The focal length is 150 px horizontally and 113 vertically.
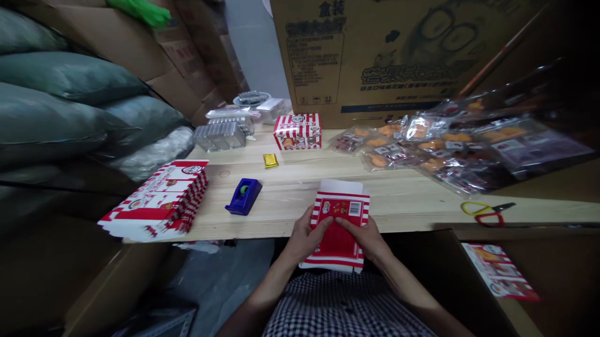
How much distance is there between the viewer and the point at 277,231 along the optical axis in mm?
444

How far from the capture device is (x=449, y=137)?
0.562 m

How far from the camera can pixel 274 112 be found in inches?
33.95

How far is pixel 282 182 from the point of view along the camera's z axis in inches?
22.74

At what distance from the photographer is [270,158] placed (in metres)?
0.664

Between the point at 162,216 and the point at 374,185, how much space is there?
641 mm

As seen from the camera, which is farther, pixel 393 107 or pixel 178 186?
pixel 393 107

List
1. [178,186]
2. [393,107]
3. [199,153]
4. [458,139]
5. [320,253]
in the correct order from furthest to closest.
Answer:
[199,153], [393,107], [458,139], [178,186], [320,253]

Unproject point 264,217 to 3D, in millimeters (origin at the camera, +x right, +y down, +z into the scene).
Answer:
(-127, 215, 478)

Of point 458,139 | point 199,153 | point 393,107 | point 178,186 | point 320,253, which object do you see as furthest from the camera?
point 199,153

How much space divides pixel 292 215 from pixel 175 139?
37.24 inches

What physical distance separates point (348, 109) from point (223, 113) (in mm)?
617

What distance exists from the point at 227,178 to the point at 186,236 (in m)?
0.280

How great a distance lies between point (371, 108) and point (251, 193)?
72.4cm

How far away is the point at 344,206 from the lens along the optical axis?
0.337m

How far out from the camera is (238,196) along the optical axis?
48.3 centimetres

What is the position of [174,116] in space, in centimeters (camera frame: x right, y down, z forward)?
(-76.5, -39.8, 87.2)

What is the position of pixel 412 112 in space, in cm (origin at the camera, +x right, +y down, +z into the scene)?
(50.8, -34.0, 68.8)

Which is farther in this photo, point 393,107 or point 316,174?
point 393,107

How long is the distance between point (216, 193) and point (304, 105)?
2.064 ft

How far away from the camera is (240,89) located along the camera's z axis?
160.7 cm

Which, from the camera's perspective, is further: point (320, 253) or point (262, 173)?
point (262, 173)

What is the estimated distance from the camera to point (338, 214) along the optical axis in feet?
1.079
